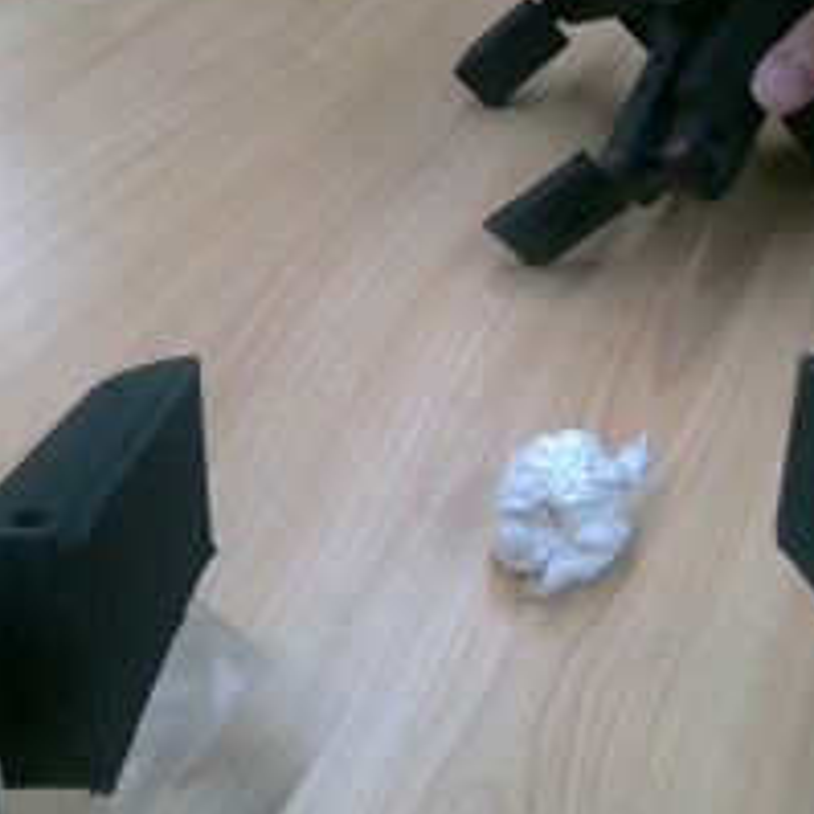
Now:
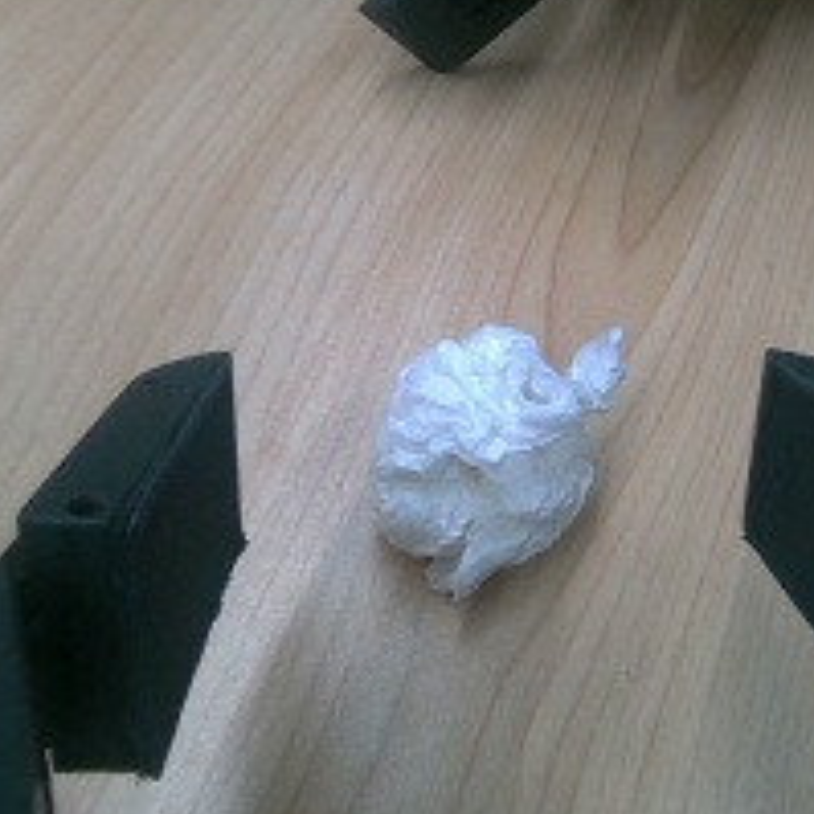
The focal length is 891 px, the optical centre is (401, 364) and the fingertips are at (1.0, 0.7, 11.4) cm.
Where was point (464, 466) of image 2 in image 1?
[551, 508]
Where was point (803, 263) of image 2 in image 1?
[782, 406]
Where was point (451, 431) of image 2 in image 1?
[545, 485]
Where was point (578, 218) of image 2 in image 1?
[627, 369]
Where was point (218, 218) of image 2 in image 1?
[385, 357]
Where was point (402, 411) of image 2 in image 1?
[515, 474]
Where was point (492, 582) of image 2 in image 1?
[566, 590]
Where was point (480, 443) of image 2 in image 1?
[562, 493]
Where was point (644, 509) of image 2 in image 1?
[664, 556]
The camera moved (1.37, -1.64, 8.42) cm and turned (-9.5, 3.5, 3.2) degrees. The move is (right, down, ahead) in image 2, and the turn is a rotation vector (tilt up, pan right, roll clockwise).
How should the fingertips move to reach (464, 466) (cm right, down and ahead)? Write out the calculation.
Match in image 1: (551, 508)
Lens distortion: small
With the camera's turn undone = (551, 508) rotated by (9.5, -3.5, -3.2) degrees = (498, 352)
Disparity in y = 352 − 466 = -114 px
Pixels from centre = 352 − 364 = -12 px
Depth = (focal length × move down − pixels from centre × move ahead) ÷ disparity = (891 × (-1.64) − (-12) × 8.42) ÷ (-114) = (-1461.24 − (-101.04)) ÷ (-114) = -1360.2 ÷ (-114) = 11.9 cm
Right of the camera = (x − centre x) × depth ÷ focal length = (464 − 401) × 11.9 ÷ 891 = 0.8 cm
Down from the camera = (y − centre y) × depth ÷ focal length = (466 − 364) × 11.9 ÷ 891 = 1.4 cm
Offset = (right, down, depth) − fingertips = (0.8, 1.4, 11.9) − (1.0, 0.7, 11.4) = (-0.2, 0.7, 0.5) cm
If I closed now, would that point be between the fingertips? yes
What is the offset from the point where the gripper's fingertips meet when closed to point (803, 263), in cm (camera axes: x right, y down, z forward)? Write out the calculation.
Match in image 1: (782, 406)
Lens distortion: small
With the camera's turn undone = (782, 406) rotated by (9.5, -3.5, -3.2) degrees = (719, 239)
Disparity in x = 719 − 803 = -84 px
Pixels from centre = 719 − 401 = 318 px
Depth = (focal length × move right − pixels from centre × move ahead) ÷ disparity = (891 × 1.37 − 318 × 8.42) ÷ (-84) = (1220.67 − 2677.56) ÷ (-84) = -1456.89 ÷ (-84) = 17.3 cm
Right of the camera = (x − centre x) × depth ÷ focal length = (803 − 401) × 17.3 ÷ 891 = 7.8 cm
Down from the camera = (y − centre y) × depth ÷ focal length = (263 − 364) × 17.3 ÷ 891 = -2.0 cm
Offset = (right, down, depth) − fingertips = (7.8, -2.0, 17.3) − (1.0, 0.7, 11.4) = (6.8, -2.7, 5.9) cm
If I closed now, would that point be between the fingertips? no
